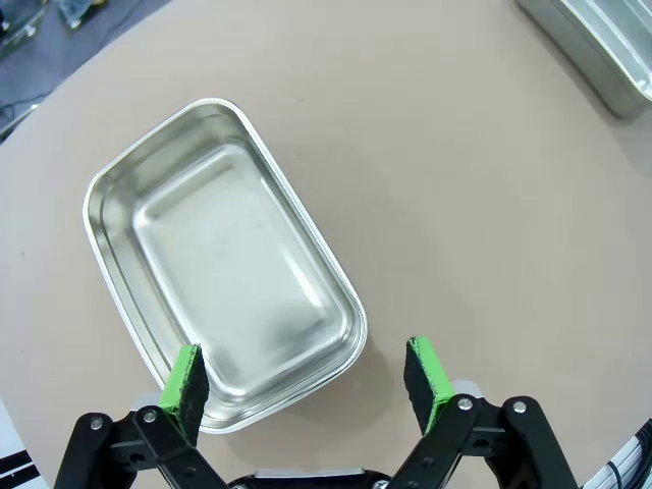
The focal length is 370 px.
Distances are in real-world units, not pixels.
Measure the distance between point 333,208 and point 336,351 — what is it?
9.9 centimetres

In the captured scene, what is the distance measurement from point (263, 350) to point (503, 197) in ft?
0.679

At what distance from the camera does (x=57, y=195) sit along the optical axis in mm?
275

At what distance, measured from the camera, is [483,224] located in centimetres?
24.8

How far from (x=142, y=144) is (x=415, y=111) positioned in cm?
20.0

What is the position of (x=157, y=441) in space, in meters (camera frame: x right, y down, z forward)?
(-0.044, 0.052, 0.086)

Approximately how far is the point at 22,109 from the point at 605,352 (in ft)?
6.742

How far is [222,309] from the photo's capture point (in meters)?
0.255

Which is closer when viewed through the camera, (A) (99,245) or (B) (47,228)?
(A) (99,245)

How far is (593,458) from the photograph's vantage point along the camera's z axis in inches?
8.82

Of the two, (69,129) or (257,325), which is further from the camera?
(69,129)

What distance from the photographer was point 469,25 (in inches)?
10.23

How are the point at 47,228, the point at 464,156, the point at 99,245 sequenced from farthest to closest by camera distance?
1. the point at 47,228
2. the point at 464,156
3. the point at 99,245

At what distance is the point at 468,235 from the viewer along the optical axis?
0.813 ft

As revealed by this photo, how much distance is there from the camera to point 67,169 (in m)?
0.276

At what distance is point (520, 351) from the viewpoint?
0.782 feet

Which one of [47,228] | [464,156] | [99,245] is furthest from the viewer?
[47,228]

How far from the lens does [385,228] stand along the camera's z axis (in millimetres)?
252

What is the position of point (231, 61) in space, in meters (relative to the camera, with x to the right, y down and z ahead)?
(-0.071, -0.157, 0.271)

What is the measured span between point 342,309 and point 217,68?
215 millimetres

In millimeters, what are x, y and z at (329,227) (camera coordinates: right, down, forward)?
(8, -17, 254)

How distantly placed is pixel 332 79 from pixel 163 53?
15.7cm

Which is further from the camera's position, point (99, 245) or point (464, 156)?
point (464, 156)
